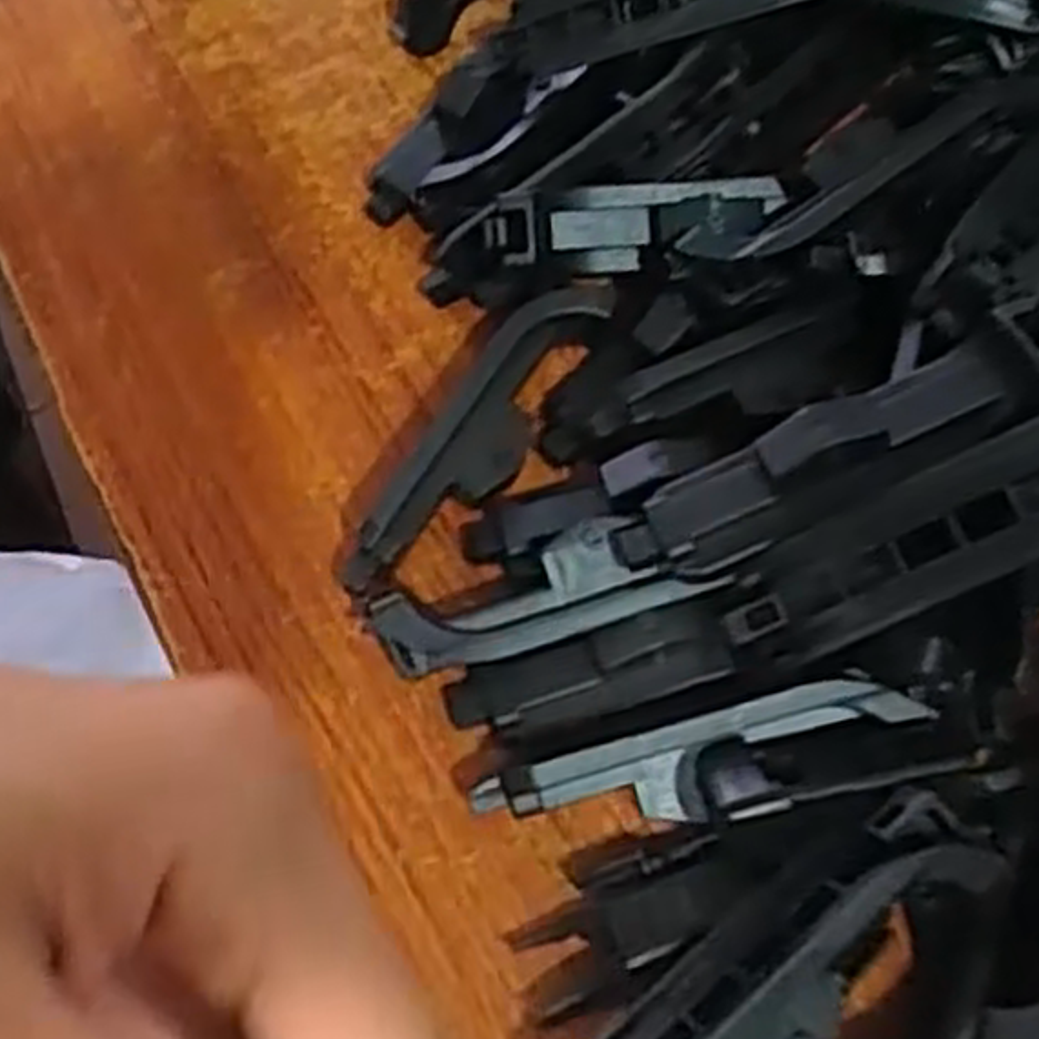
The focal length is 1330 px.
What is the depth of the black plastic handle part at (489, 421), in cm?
24.9
